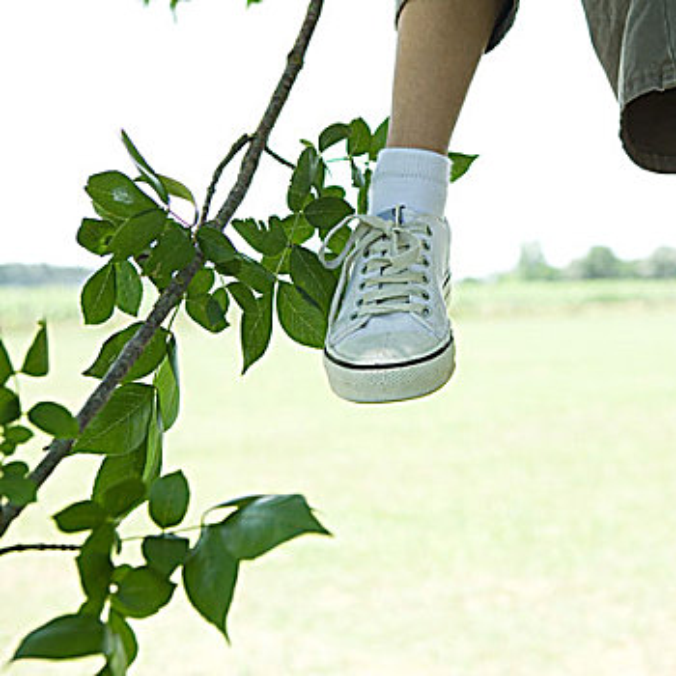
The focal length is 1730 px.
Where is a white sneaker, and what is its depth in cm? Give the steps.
Location: (391, 308)
Edges: (381, 400), (400, 207)
Size in the image = √((400 − 381)² + (400 − 207)²) = 194 px
True size ≈ 12.8 cm
Depth = focal length × true size / size in the image = 1730 × 12.8 / 194 = 114.1 cm
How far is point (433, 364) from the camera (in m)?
1.116
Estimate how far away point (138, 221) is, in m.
0.994
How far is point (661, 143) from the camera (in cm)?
129.7
